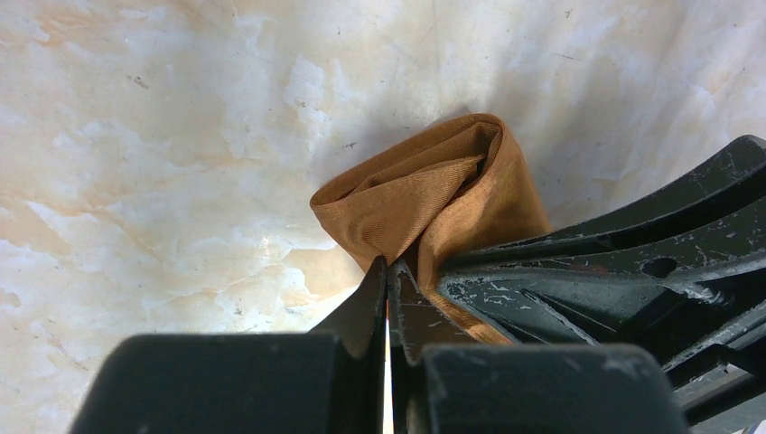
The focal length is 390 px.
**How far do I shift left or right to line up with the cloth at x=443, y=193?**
0.02 metres right to line up with the cloth.

